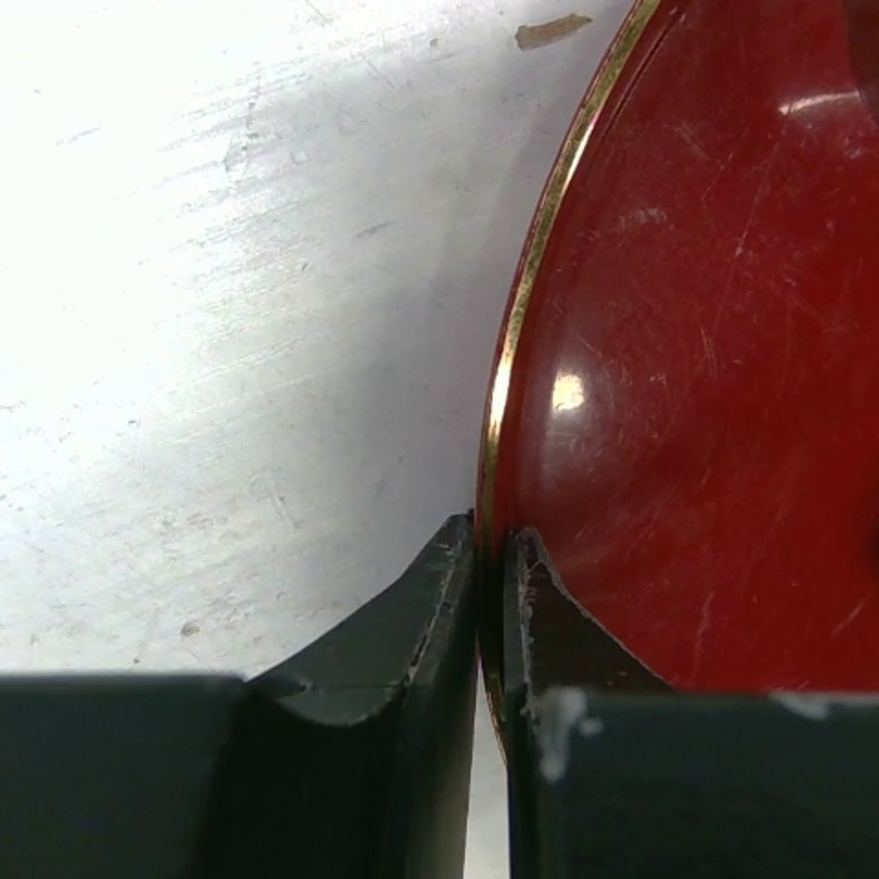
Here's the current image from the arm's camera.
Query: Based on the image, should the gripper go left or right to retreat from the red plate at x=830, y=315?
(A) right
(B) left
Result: (B)
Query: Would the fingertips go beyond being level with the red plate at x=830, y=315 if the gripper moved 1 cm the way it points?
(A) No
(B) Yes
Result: (A)
